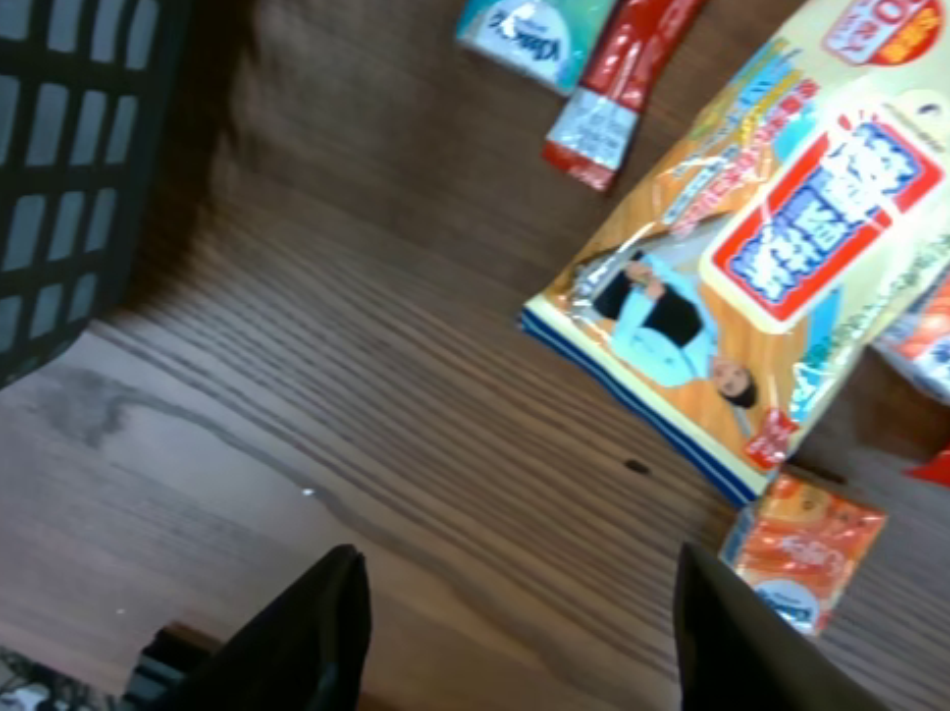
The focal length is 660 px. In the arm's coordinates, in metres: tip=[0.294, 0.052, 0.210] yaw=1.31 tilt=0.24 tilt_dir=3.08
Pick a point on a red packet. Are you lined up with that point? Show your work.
Red packet: at (588, 141)
Spot straight below the gripper: (543, 322)
Error right in the image ≈ 0.018 m
Error up in the image ≈ 0.078 m
Image right, in the arm's axes = (cos(yaw), sin(yaw)) = (cos(1.31), sin(1.31)) = (0.258, 0.966)
Image up, in the arm's axes = (-sin(yaw), cos(yaw)) = (-0.966, 0.258)
Move = error right × image right + error up × image up = 0.018 × (0.258, 0.966) + 0.078 × (-0.966, 0.258) = (-0.071, 0.038) m
Goal = tip + move = (0.294, 0.052) + (-0.071, 0.038) = (0.223, 0.090) m
Distance to move = √((-0.071)² + 0.038²) = 0.081 m
Lined up (within 0.02 m)? 0.081 ≥ 0.02, so no
